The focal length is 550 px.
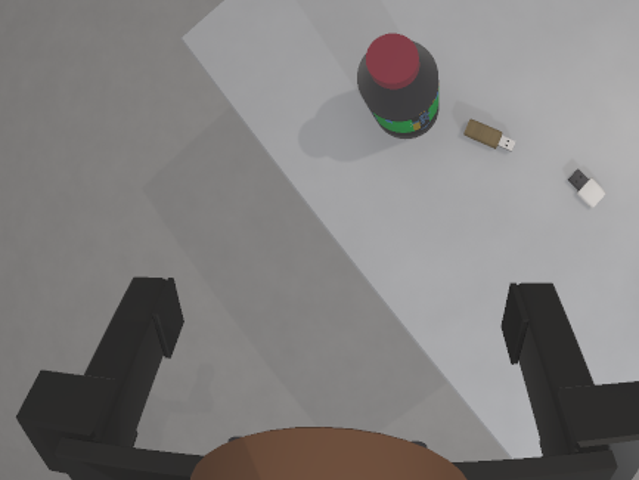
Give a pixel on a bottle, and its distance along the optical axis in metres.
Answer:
(400, 86), 0.302 metres

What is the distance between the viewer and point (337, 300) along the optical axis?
3.864ft

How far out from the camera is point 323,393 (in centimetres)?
118.9

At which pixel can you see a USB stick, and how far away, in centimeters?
[586, 188], 38.4 centimeters

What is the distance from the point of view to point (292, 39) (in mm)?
438

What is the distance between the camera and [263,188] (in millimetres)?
1208

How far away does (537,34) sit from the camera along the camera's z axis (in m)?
0.395

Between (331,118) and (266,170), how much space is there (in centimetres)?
78.5

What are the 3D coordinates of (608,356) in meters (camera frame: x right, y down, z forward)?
(0.227, 0.095, 0.389)

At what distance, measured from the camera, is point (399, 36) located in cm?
29.3

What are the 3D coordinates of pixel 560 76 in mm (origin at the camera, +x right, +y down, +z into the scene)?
(189, -128, 392)

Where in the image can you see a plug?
(487,135)

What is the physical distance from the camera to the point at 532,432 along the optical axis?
15.88 inches

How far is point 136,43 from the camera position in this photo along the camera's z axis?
127.6 centimetres
